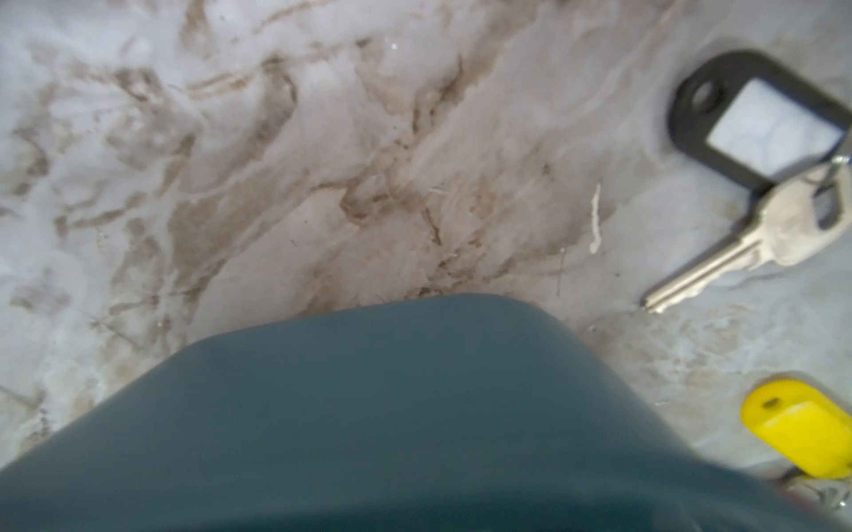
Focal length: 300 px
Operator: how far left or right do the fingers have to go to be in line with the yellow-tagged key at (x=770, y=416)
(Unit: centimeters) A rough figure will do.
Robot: From here, 12 centimeters right.
